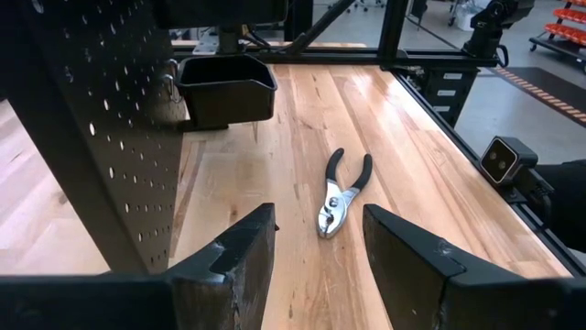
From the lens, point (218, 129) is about 43.9 centimeters away.
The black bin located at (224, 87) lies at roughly 31.5 centimeters from the camera.
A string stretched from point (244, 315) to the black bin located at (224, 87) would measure 28.3 centimeters.
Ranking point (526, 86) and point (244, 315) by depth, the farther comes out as point (526, 86).
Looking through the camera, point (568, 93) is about 217.8 centimeters away.
